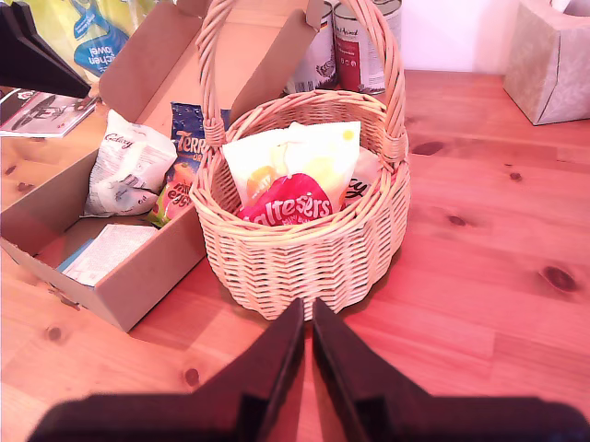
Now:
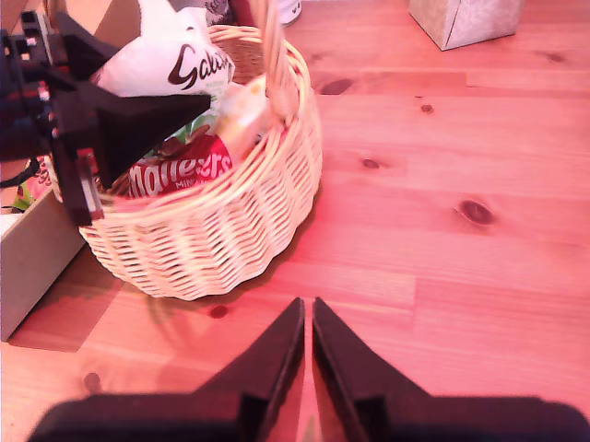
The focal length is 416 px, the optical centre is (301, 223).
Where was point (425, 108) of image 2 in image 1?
[514, 176]
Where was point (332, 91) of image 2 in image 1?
[423, 152]
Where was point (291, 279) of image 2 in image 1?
[375, 315]
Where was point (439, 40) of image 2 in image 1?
[532, 115]
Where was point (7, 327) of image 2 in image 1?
[130, 320]
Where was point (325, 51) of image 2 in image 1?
[420, 115]
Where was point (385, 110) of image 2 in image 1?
[474, 174]
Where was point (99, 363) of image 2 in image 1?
[199, 361]
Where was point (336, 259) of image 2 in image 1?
[418, 303]
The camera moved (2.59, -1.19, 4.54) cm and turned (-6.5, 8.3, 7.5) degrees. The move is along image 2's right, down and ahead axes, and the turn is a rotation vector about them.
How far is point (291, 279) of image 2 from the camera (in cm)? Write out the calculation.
In image 1: (375, 315)
Lens distortion: small
Corrected for the turn = (375, 315) rotated by (6.5, -8.3, -7.5) degrees = (321, 259)
Parallax in x = 321 - 291 = 30 px
Pixels from centre = 321 - 301 = 20 px
Depth = (focal length × move right - pixels from centre × move ahead) / parallax = (416 × 2.59 - 20 × 4.54) / 30 = (1077.44 - 90.8) / 30 = 986.64 / 30 = 32.9 cm
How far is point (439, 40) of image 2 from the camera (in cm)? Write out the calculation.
In image 1: (532, 115)
Lens distortion: small
Corrected for the turn = (532, 115) rotated by (6.5, -8.3, -7.5) degrees = (448, 47)
Parallax in x = 448 - 439 = 9 px, too small to triangulate
Depth by eye ≈ 49.4 cm
